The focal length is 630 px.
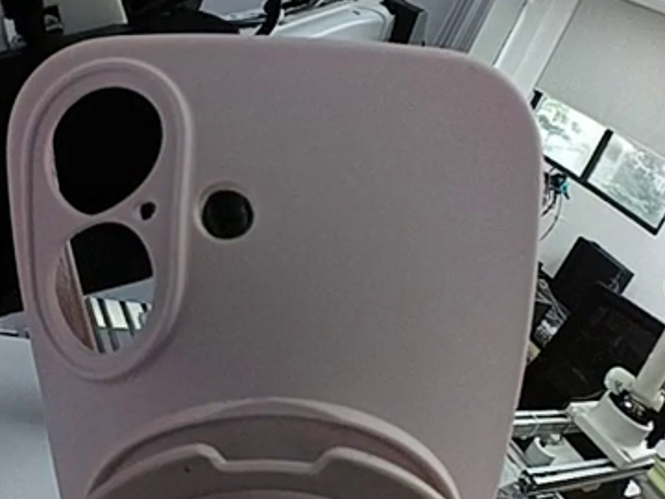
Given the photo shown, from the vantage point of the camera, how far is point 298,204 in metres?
0.08

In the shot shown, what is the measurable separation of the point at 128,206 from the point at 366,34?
368 millimetres

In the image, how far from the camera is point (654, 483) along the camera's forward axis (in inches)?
112.12

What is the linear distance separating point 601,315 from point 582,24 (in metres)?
4.15

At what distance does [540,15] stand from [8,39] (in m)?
5.76

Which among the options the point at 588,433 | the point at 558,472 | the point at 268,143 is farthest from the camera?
the point at 588,433

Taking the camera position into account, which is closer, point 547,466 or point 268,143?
point 268,143

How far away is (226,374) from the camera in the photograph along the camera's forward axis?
3.06 inches

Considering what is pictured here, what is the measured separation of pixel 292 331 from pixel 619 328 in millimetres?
1633

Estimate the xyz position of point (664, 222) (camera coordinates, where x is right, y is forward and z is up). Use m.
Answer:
(2.478, 4.261, 0.206)

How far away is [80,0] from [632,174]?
4946 millimetres

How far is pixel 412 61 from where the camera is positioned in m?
0.08

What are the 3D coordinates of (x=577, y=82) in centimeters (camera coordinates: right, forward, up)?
(205.2, 487.0, 138.9)

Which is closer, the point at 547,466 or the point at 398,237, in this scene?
the point at 398,237

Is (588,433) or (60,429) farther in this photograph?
(588,433)

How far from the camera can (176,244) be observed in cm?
7.5

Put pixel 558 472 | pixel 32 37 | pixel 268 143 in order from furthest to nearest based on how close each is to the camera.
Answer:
pixel 558 472
pixel 32 37
pixel 268 143

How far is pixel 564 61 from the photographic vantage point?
4.97m

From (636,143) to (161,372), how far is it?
5028 millimetres

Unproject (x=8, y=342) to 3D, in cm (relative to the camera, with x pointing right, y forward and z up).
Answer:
(-34.0, 59.5, -9.8)

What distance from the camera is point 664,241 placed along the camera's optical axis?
4242 mm

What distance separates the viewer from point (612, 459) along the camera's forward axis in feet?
3.08

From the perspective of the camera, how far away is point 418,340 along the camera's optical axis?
0.266 feet
